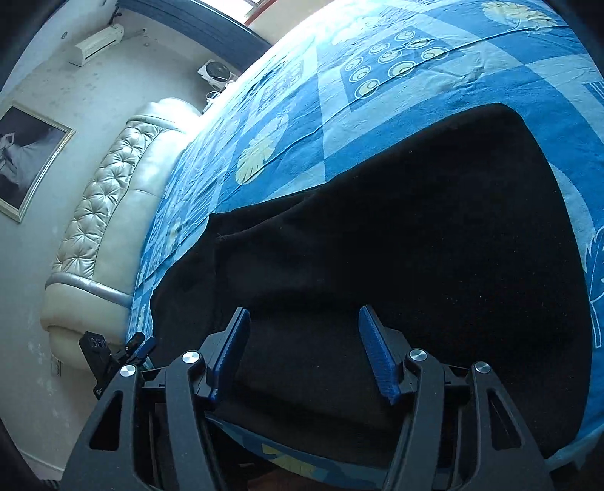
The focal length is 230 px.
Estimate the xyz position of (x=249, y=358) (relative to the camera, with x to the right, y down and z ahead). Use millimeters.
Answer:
(-40, 75, 150)

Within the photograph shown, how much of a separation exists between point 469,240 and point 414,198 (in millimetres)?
35

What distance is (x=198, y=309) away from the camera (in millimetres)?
254

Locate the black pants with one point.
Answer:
(396, 246)

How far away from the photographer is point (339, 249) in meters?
0.131

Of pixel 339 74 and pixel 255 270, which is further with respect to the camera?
pixel 339 74

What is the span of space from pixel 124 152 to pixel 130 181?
27.6cm

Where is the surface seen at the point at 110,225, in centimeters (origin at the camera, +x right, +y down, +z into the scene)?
(-108.4, -15.7, 94.0)

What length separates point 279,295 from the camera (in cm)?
14.9

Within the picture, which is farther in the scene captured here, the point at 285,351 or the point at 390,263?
the point at 285,351

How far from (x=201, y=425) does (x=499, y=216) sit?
13.4cm

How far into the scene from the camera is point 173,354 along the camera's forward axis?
272mm

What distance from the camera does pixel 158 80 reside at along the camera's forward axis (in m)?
1.535

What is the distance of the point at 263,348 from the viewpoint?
14.7 centimetres

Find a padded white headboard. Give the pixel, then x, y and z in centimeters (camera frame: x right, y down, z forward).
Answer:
(110, 211), at (-112.5, -24.3, 96.2)

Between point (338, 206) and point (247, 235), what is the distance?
87mm

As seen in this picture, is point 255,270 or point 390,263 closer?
point 390,263

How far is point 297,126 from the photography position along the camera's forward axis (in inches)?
10.56

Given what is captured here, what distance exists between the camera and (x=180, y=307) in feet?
0.967
